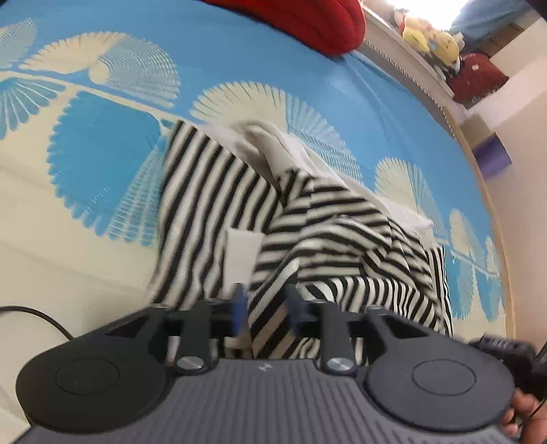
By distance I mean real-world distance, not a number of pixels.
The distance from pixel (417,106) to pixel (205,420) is 109 cm.
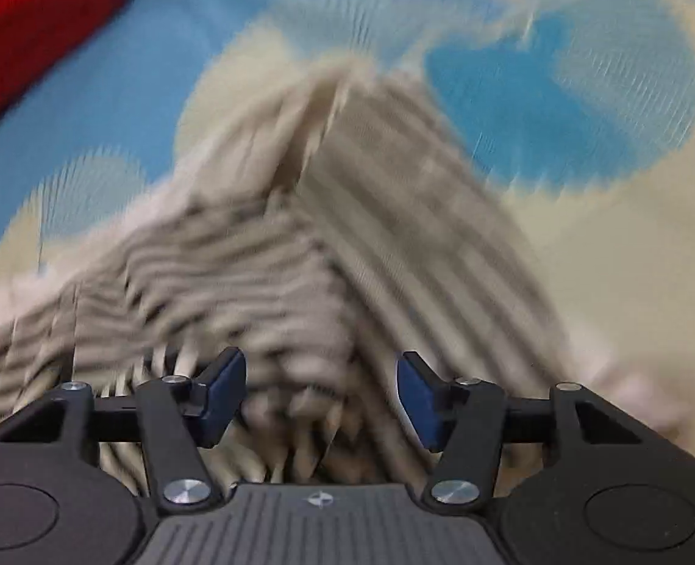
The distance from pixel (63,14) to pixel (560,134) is 67 cm.
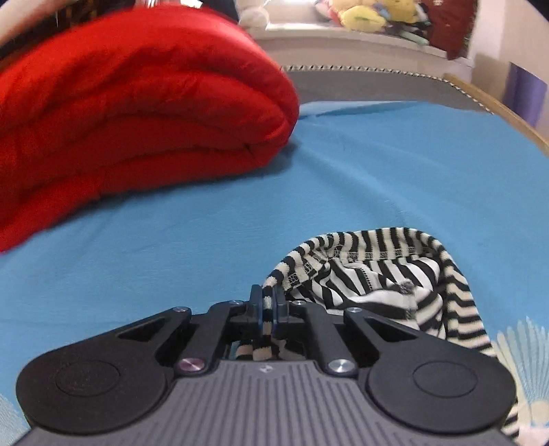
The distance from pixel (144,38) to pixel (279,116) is 20 cm.
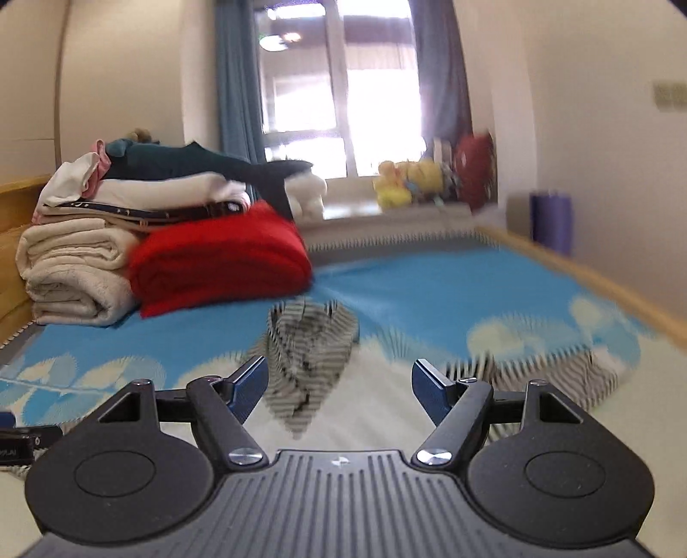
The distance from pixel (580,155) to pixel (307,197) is 130 cm.
